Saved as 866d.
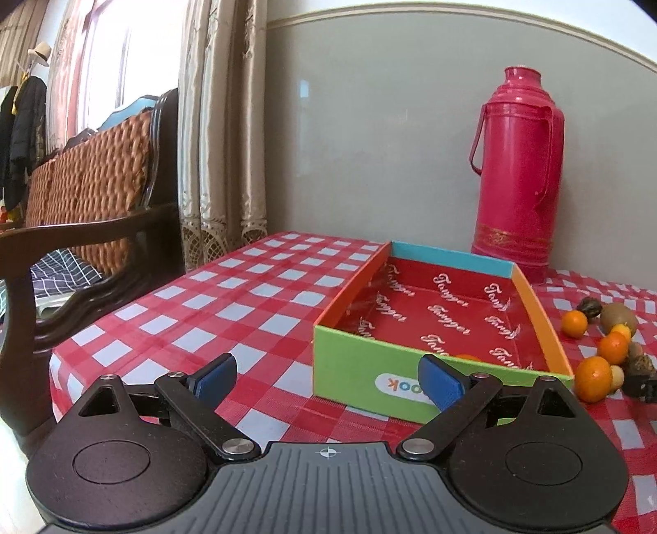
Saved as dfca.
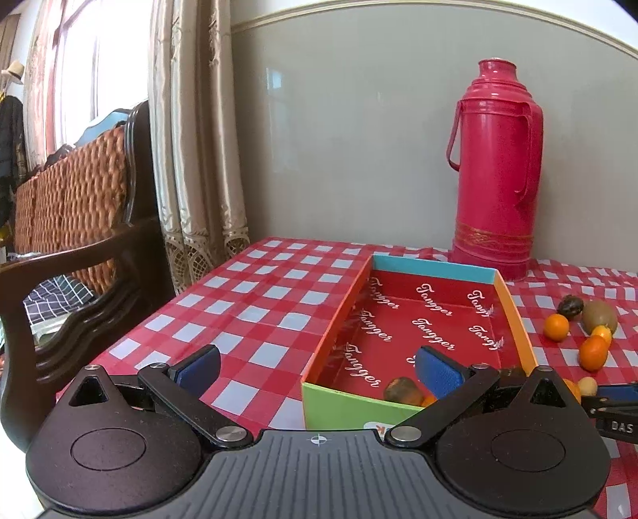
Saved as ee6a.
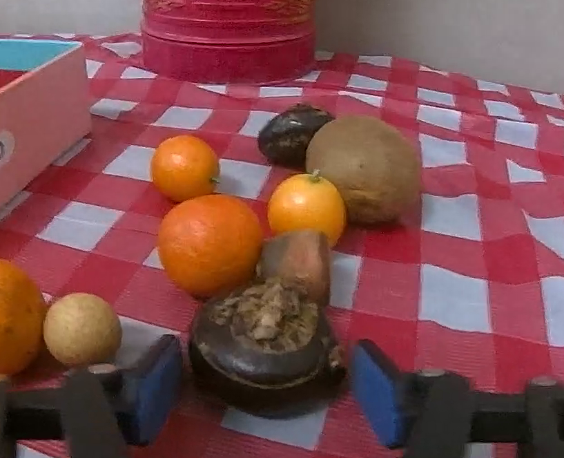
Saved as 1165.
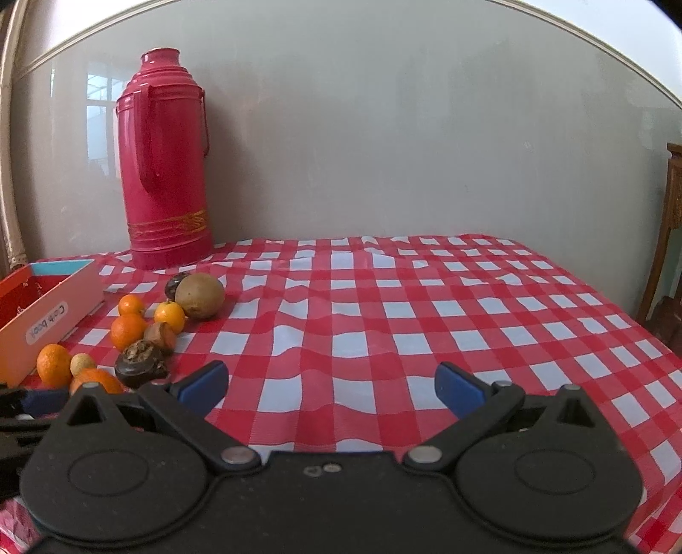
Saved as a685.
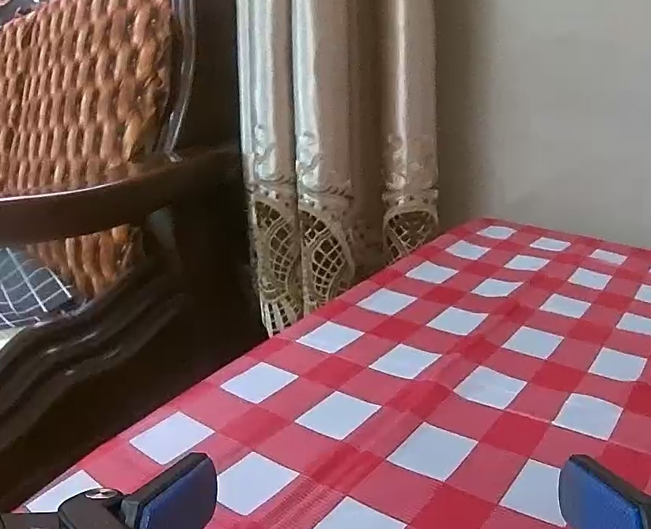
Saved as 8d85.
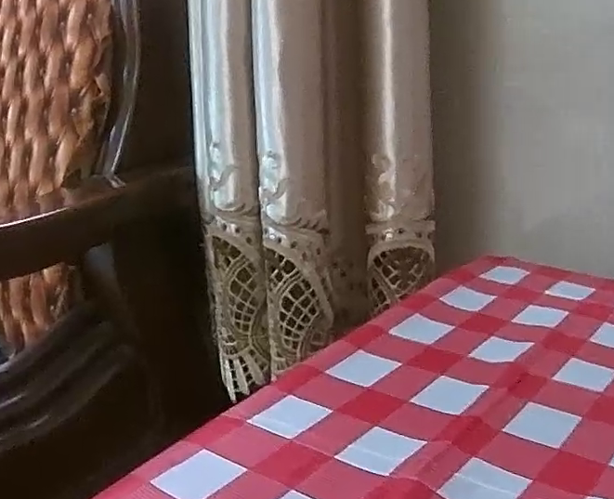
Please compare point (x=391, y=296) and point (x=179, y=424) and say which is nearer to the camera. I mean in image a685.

Point (x=179, y=424) is nearer.

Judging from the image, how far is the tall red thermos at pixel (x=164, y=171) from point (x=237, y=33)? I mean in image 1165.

Close to 310 millimeters.

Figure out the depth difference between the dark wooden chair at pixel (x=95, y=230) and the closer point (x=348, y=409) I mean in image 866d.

280 millimeters.

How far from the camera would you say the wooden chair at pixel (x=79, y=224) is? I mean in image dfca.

I'd say 704 millimeters.

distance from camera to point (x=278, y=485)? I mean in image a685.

Its depth is about 244 millimeters.

